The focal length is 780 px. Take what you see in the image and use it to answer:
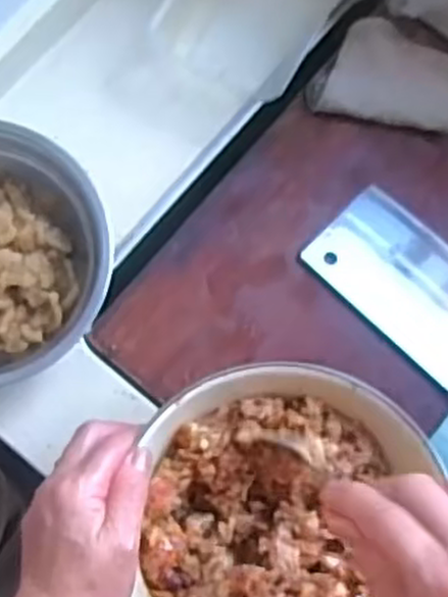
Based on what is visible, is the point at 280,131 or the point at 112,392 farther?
the point at 280,131

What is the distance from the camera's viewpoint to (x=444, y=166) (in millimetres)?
650

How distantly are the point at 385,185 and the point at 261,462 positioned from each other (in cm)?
26.5

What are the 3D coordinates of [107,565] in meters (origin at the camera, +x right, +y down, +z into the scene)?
(-0.062, 0.143, 0.404)

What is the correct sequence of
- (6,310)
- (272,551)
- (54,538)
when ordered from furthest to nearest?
(6,310), (272,551), (54,538)

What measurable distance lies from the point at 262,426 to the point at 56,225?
21.6cm

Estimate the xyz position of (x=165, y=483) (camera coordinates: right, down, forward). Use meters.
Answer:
(-0.036, 0.114, 0.470)

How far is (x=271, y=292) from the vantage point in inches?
23.60

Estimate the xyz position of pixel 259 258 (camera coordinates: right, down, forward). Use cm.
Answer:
(2.5, -2.9, 60.4)

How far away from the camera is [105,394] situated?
0.540 m

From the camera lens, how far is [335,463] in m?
0.477

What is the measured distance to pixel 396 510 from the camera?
1.135 ft

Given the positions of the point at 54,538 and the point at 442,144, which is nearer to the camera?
the point at 54,538

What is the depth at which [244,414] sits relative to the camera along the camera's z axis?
1.603 ft

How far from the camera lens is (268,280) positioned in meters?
0.601

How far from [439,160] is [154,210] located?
9.09 inches

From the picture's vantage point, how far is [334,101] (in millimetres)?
635

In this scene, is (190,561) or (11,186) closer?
(190,561)

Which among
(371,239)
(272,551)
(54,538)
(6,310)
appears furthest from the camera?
(371,239)

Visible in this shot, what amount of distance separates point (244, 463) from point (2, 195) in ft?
0.847

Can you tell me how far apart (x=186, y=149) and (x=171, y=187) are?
0.103 feet

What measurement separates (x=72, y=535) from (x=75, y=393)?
0.147 meters

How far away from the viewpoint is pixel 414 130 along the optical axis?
65.9 centimetres
